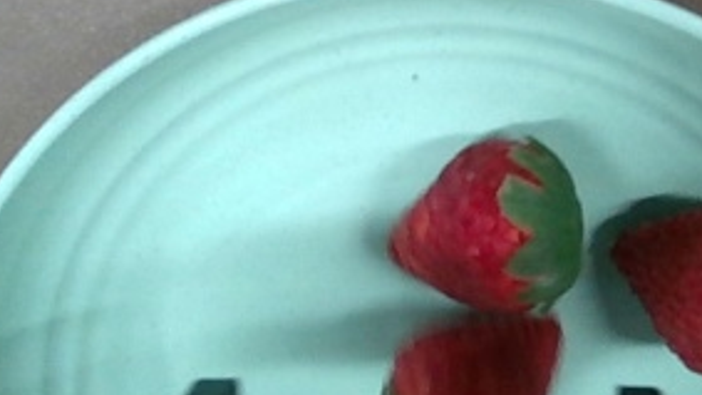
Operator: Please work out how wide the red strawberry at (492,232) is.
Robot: It's about 2.9 centimeters across.
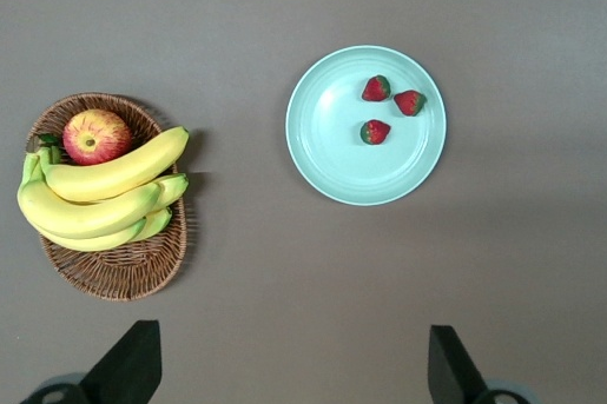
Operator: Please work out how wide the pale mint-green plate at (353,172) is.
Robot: It's about 20.0 centimeters across.
